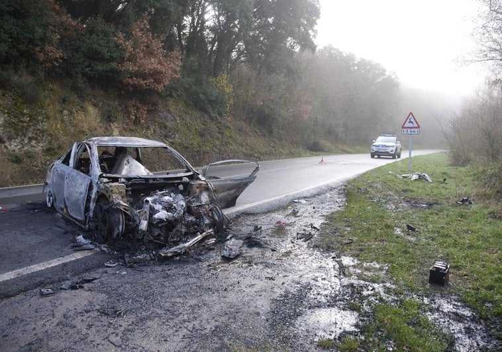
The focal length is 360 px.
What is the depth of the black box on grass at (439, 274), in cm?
413.7
